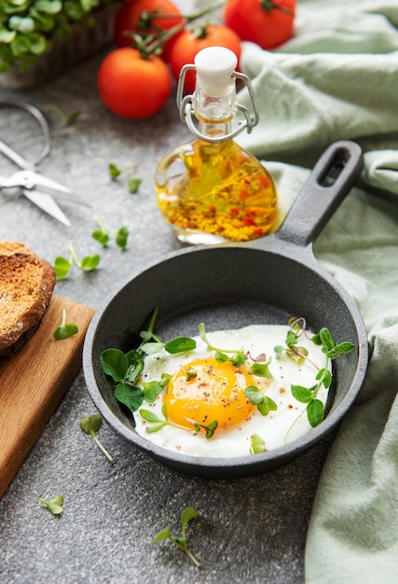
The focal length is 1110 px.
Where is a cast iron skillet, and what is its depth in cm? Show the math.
Position in the image: (242, 303)
Endpoints: (108, 421), (360, 172)
Span in the image = sqrt((360 - 108)^2 + (421 - 172)^2) = 354 px
Physical span ≈ 22.6 cm
Distance = focal length * physical span / span in the image = 1110 * 22.6 / 354 = 70.9 cm
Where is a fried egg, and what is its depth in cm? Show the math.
Position in the image: (226, 394)
Endpoints: (135, 418), (323, 366)
Span in the image = sqrt((323 - 135)^2 + (418 - 366)^2) = 195 px
Physical span ≈ 11.4 cm
Distance = focal length * physical span / span in the image = 1110 * 11.4 / 195 = 64.9 cm
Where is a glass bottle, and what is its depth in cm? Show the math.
Position in the image: (214, 162)
Endpoints: (211, 47), (216, 243)
Span in the image = sqrt((216 - 211)^2 + (243 - 47)^2) = 196 px
Physical span ≈ 12.7 cm
Distance = focal length * physical span / span in the image = 1110 * 12.7 / 196 = 71.9 cm
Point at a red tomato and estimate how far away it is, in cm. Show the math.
Position in the image: (133, 83)
Endpoints: (100, 67), (167, 98)
Span in the image = sqrt((167 - 100)^2 + (98 - 67)^2) = 74 px
Physical span ≈ 5.5 cm
Distance = focal length * physical span / span in the image = 1110 * 5.5 / 74 = 82.5 cm
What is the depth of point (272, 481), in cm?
64.6
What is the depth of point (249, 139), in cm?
78.7
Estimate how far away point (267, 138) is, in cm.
78.0
